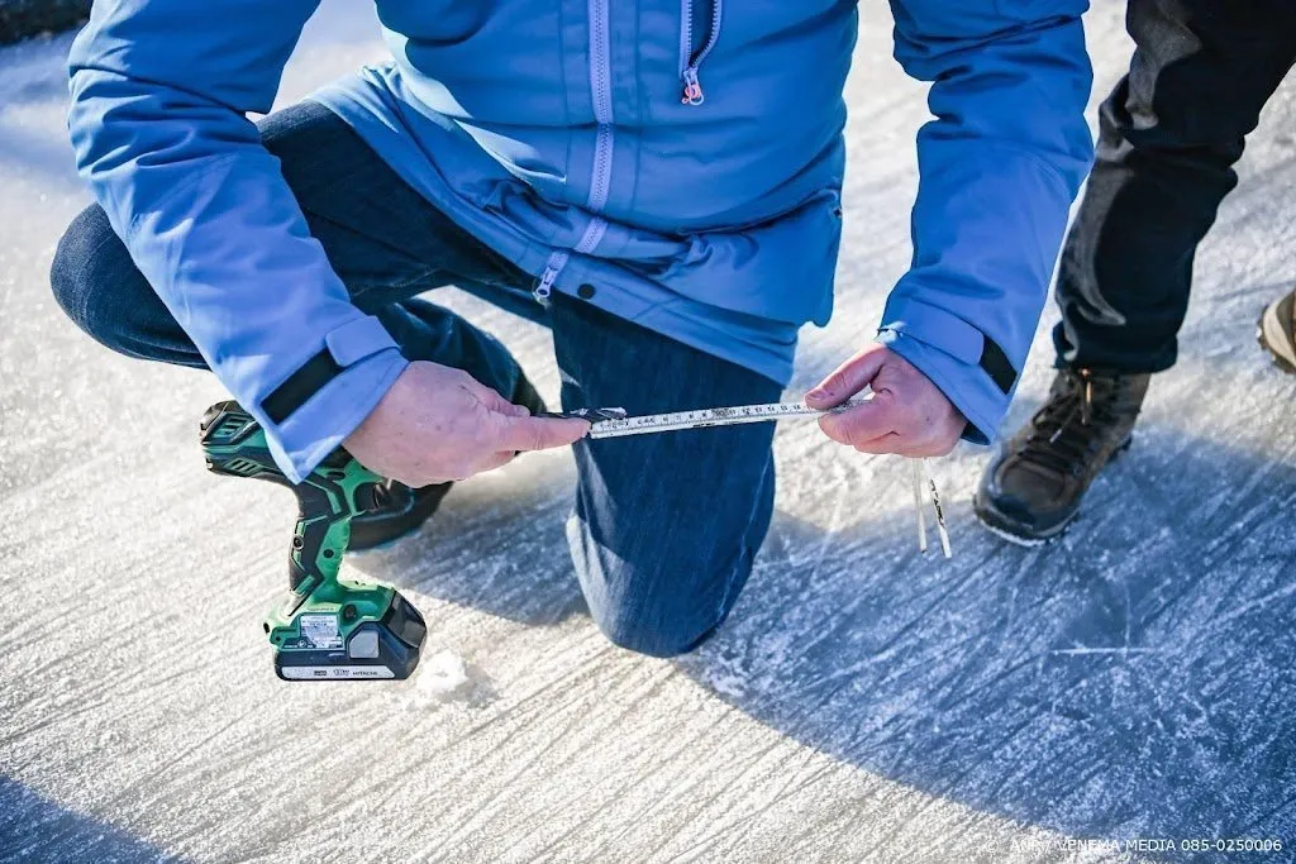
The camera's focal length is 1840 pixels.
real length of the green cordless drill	0.7 feet.
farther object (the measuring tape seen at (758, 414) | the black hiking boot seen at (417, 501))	The black hiking boot.
